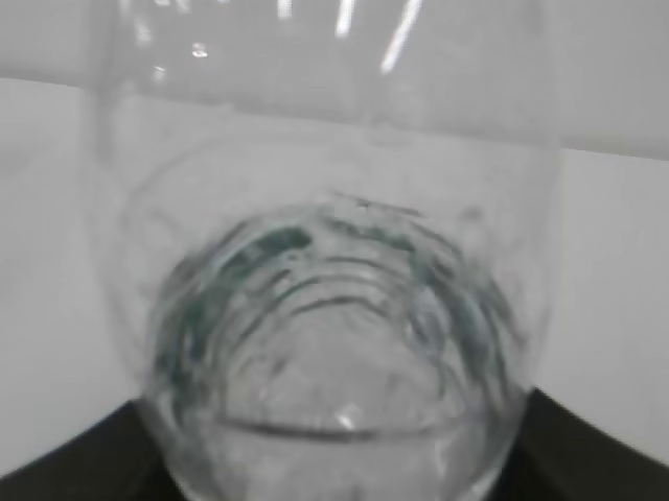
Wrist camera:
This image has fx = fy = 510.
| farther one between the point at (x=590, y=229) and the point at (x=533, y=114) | the point at (x=533, y=114) |
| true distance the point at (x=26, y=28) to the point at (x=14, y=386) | 15 inches |
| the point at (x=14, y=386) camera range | 10 inches |
